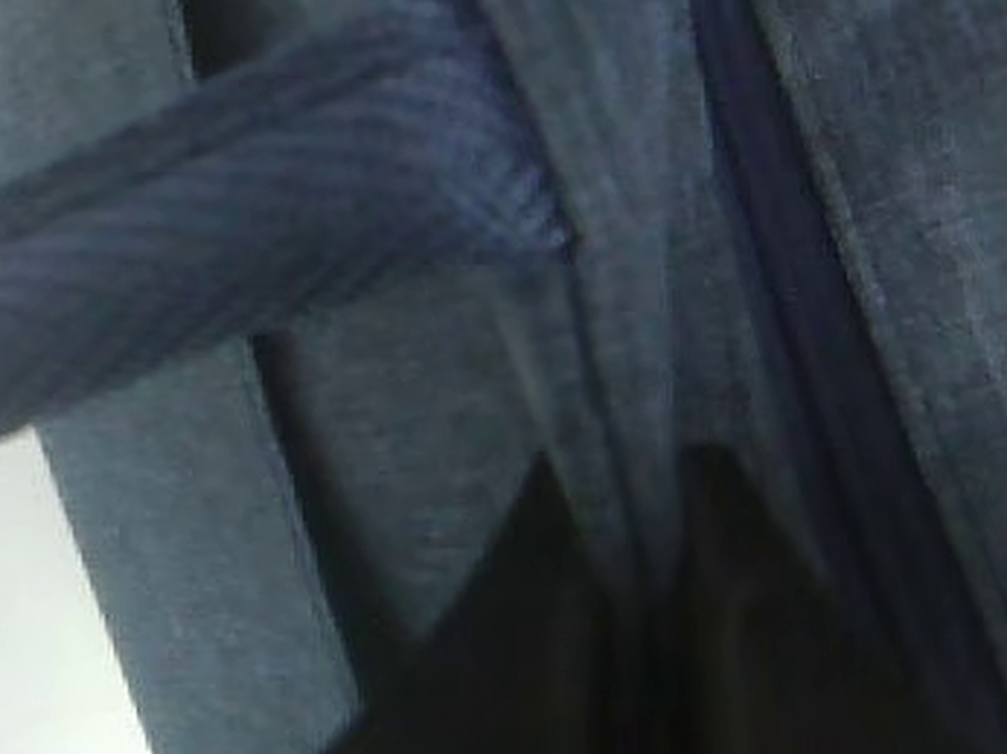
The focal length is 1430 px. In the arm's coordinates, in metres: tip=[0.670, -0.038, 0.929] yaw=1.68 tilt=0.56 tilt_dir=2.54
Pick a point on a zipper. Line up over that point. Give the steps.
Zipper: at (772, 251)
Spot straight below the gripper: (311, 377)
Gap right in the picture ≈ 0.006 m
Gap up in the picture ≈ 0.025 m
Picture right, in the arm's axes = (cos(yaw), sin(yaw)) = (cos(1.68), sin(1.68)) = (-0.109, 0.994)
Picture up, in the arm's axes = (-sin(yaw), cos(yaw)) = (-0.994, -0.109)
Move = gap right · picture right + gap up · picture up = 0.006 · (-0.109, 0.994) + 0.025 · (-0.994, -0.109) = (-0.026, 0.003) m
Target = tip + move = (0.670, -0.038) + (-0.026, 0.003) = (0.644, -0.035) m
Length of the move = √((-0.026)² + 0.003²) = 0.026 m
Lined up before the move (within 0.02 m)? 0.026 ≥ 0.02, so no
